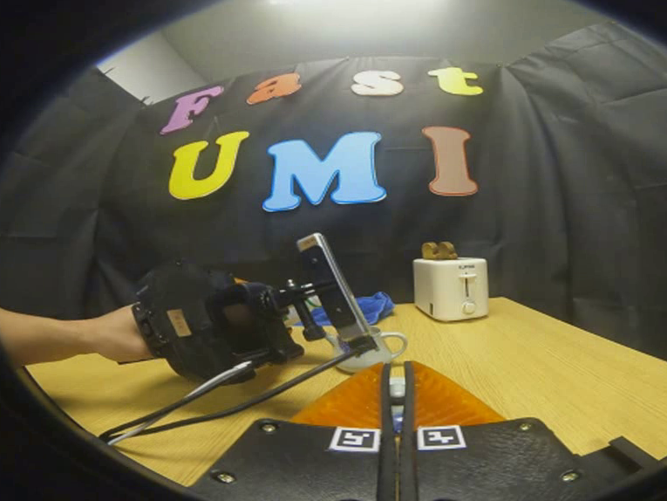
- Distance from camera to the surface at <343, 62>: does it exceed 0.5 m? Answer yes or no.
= Yes
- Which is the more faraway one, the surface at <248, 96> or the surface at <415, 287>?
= surface at <248, 96>
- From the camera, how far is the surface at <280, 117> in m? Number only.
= 0.863
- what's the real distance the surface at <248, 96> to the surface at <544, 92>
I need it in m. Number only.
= 1.088
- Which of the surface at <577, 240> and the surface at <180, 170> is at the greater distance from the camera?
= surface at <180, 170>
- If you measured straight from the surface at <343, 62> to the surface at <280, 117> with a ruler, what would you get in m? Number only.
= 0.381
